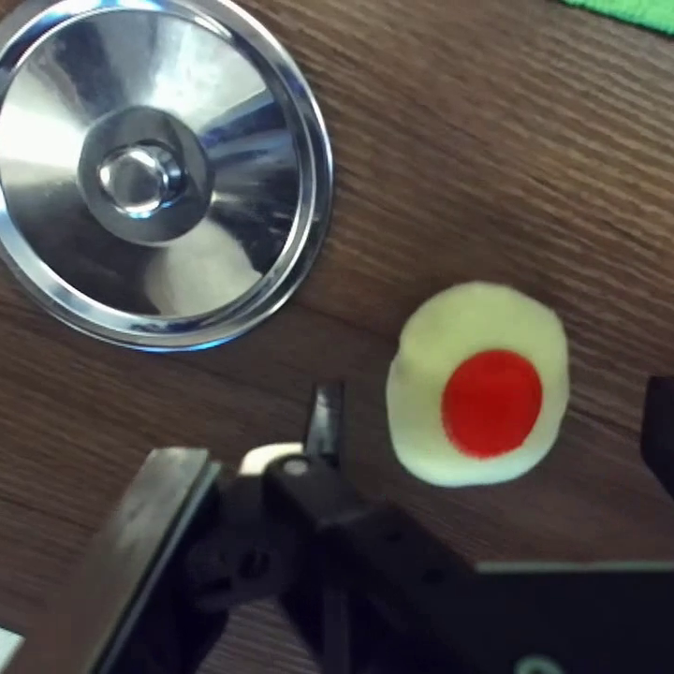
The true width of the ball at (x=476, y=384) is 0.05 m.
